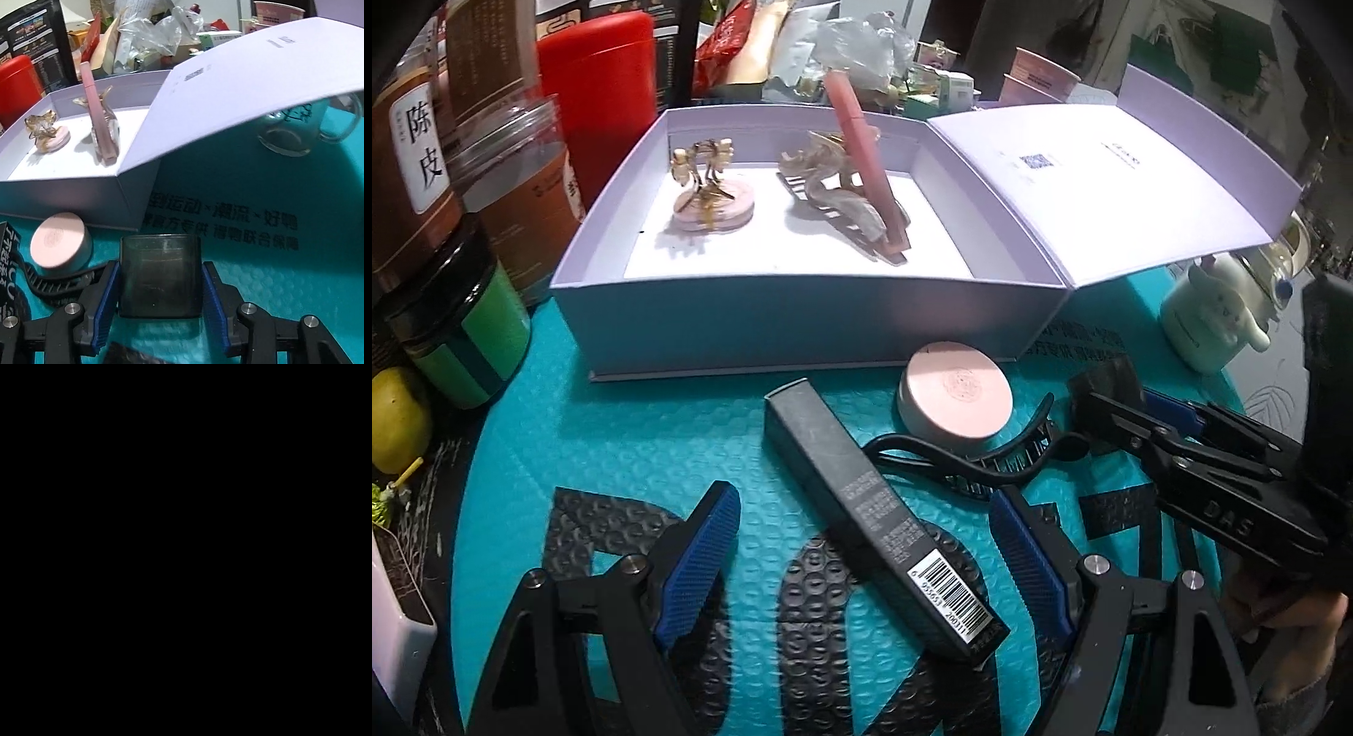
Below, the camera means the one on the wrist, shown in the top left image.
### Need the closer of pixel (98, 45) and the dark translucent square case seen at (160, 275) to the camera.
The dark translucent square case seen at (160, 275), it seems.

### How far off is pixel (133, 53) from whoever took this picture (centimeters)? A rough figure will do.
Pixel (133, 53) sits about 36 centimeters away.

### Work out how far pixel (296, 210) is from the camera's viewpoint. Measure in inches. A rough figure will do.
I'd say 6 inches.

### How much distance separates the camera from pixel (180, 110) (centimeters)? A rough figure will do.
Roughly 13 centimeters.

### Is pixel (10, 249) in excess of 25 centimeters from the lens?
nope

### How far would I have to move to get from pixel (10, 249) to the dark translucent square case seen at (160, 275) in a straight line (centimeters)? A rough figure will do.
Roughly 14 centimeters.

